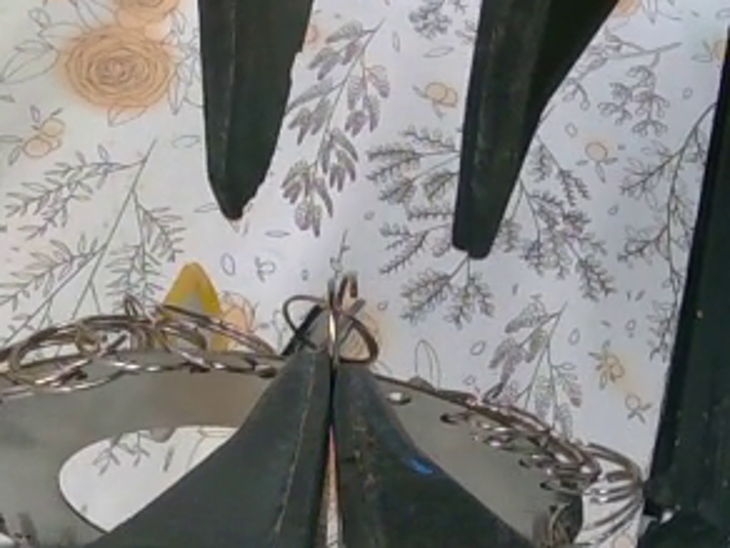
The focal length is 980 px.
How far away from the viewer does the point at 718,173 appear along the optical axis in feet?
1.342

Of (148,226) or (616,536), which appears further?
(148,226)

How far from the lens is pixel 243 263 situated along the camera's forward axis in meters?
0.349

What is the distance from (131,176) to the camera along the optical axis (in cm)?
35.8

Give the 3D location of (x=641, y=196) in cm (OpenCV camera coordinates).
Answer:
(11.0, -3.1, 39.4)

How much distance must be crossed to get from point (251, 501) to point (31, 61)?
326 mm

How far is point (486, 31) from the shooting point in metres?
0.124

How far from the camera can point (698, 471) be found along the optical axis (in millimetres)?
341

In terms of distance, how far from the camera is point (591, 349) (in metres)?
0.356

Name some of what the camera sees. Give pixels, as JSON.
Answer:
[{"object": "yellow key", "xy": [193, 294]}]

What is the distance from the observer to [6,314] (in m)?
0.324

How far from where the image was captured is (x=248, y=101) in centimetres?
13.8

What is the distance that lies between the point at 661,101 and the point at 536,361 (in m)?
0.143

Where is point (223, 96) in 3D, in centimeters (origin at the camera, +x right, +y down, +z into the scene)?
(-1.9, -2.4, 13.4)

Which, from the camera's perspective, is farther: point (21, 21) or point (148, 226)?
point (21, 21)

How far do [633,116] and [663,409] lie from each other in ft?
0.430

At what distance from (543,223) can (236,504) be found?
305 mm

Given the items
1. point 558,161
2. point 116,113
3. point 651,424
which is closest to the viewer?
point 651,424
